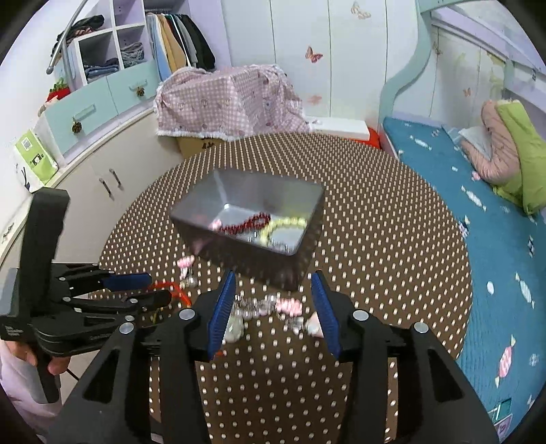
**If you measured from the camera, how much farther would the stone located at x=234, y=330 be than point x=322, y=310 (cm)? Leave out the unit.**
8.1

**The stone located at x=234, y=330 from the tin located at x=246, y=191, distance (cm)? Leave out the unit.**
16.6

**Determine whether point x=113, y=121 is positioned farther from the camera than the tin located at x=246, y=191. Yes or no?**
yes

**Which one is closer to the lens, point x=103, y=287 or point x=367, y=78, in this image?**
point x=103, y=287

